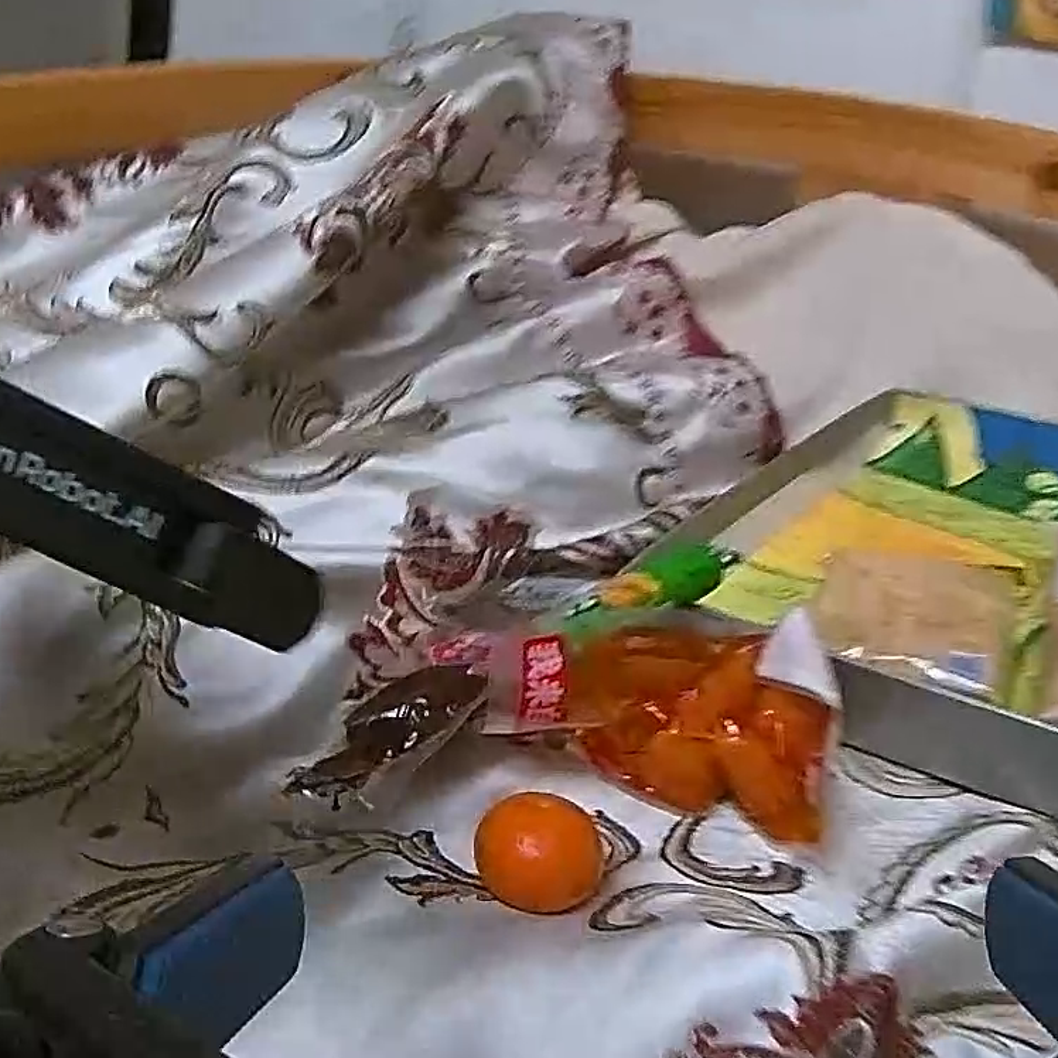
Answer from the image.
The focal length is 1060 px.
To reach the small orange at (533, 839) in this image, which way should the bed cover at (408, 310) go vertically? Down
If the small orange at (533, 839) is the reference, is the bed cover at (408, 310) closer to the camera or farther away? Farther
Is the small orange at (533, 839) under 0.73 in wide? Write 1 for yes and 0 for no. 0
